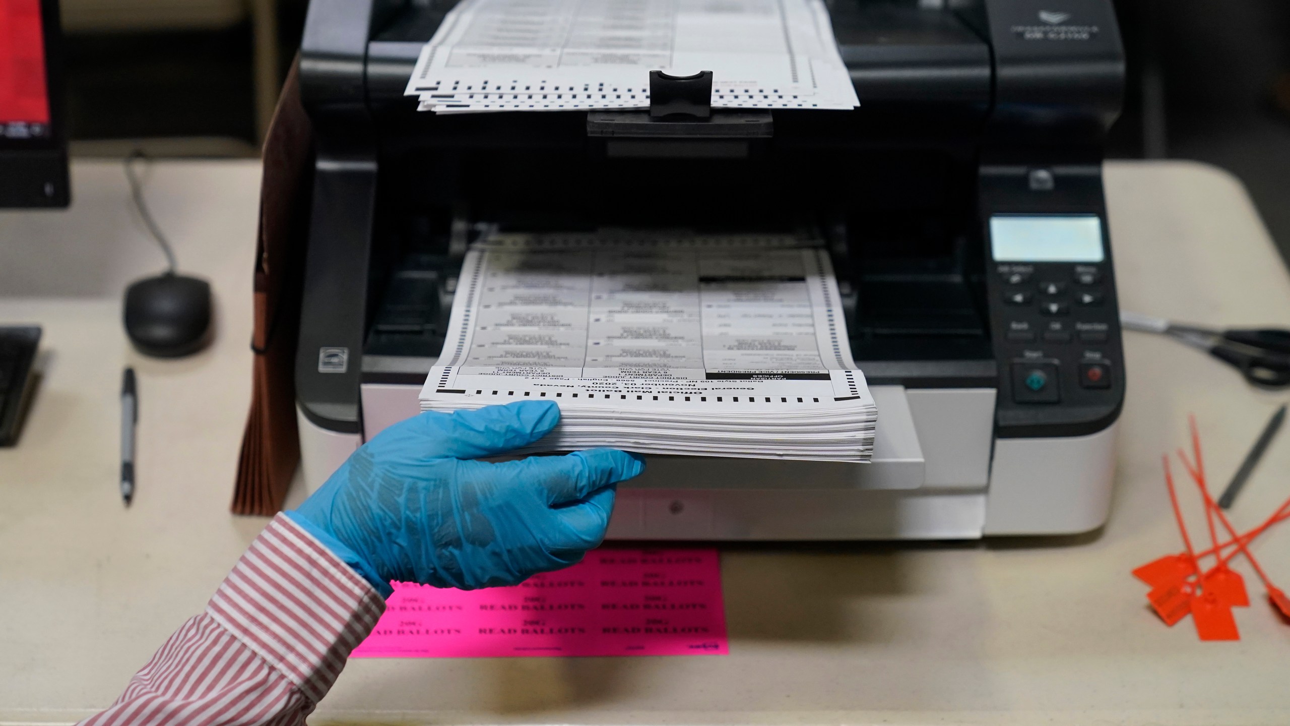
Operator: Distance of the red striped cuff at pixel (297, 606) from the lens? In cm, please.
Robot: 76.1
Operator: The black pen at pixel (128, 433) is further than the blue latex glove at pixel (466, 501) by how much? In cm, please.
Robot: 21.1
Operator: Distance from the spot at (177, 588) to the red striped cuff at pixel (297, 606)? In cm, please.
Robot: 14.5
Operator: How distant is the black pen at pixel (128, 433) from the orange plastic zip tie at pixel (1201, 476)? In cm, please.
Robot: 66.9
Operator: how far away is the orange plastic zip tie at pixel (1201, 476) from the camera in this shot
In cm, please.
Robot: 95.5
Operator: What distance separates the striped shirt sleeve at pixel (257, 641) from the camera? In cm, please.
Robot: 75.7
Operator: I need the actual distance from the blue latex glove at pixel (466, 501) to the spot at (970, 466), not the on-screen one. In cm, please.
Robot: 28.7
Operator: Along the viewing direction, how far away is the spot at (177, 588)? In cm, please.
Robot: 87.3
